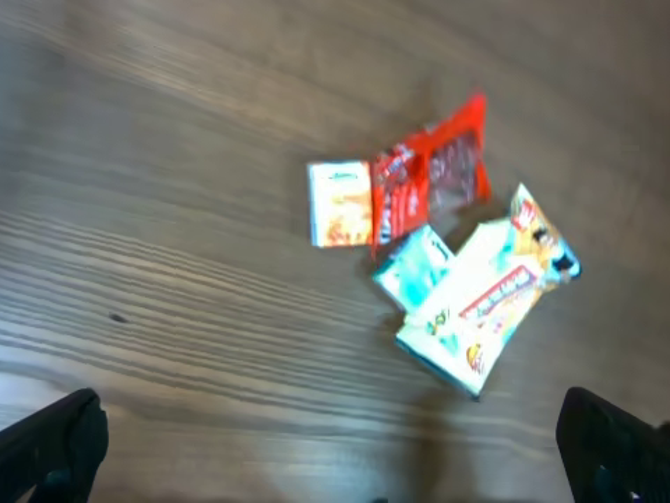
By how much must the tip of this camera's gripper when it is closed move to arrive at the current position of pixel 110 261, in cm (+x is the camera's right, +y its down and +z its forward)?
(-17.9, -2.6, 26.8)

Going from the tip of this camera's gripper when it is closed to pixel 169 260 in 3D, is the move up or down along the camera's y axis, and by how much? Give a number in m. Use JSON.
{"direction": "up", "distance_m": 0.026}

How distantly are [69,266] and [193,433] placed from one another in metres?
0.181

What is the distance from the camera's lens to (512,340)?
0.524m

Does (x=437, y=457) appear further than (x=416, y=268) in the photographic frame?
Yes

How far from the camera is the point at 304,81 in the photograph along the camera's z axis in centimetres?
39.7

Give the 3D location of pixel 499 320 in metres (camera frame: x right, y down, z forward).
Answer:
(0.174, 0.073, 0.480)

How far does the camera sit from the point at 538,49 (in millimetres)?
479

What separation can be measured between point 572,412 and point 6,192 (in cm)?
38.6

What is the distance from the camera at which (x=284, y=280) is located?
16.38 inches

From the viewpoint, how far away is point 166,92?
0.360 metres

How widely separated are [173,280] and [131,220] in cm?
5.9

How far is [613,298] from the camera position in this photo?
1.884 feet

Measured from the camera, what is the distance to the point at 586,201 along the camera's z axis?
1.754 ft

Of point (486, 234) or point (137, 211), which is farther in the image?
point (486, 234)

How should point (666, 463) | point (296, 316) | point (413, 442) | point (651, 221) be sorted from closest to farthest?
point (666, 463) < point (296, 316) < point (413, 442) < point (651, 221)

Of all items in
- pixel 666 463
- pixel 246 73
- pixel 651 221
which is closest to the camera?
pixel 666 463

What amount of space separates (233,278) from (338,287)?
3.94 inches

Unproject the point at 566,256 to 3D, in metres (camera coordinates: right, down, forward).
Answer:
(0.226, 0.005, 0.443)

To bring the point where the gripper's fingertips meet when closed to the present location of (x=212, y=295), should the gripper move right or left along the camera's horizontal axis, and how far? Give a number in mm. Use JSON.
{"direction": "left", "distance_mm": 105}

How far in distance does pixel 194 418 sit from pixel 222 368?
0.168 ft

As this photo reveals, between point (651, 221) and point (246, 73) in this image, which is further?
point (651, 221)

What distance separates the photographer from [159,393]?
391 millimetres

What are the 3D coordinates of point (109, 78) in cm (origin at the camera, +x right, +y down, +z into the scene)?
(-17.3, -13.2, 34.4)

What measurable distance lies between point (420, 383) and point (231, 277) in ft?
0.774

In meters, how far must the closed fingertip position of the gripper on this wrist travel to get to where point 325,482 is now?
0.419

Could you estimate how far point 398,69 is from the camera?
42.7cm
